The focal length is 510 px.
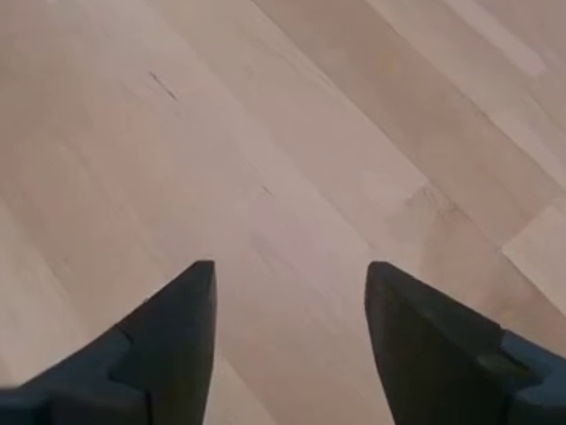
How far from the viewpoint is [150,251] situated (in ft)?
0.893

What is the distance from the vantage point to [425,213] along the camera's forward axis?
27.4 centimetres

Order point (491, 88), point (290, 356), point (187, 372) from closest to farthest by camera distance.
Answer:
point (187, 372), point (290, 356), point (491, 88)

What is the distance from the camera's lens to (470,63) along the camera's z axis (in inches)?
11.60

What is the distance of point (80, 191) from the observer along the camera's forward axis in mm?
282

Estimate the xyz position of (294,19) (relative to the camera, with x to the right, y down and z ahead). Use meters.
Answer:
(0.007, -0.116, 0.306)

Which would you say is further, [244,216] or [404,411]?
[244,216]

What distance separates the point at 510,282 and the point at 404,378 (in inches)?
7.81

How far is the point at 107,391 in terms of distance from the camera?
2.18 inches

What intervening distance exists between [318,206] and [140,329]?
210mm

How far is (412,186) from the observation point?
278 mm

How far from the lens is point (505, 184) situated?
0.907 ft

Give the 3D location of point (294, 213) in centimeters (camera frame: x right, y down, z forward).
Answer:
(0.6, 0.0, 27.6)

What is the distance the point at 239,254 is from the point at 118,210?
7.3cm

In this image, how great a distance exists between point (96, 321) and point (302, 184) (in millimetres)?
133

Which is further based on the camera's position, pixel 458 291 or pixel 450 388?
pixel 458 291

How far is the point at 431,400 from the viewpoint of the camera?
80 mm

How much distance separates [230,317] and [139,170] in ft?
0.320

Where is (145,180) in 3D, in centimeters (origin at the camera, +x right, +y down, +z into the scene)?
(-7.8, -1.8, 28.3)

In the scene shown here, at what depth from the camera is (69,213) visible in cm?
27.9

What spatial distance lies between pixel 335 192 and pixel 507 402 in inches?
8.58

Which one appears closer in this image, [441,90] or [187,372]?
[187,372]

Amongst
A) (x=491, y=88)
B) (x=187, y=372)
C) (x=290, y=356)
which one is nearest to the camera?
(x=187, y=372)
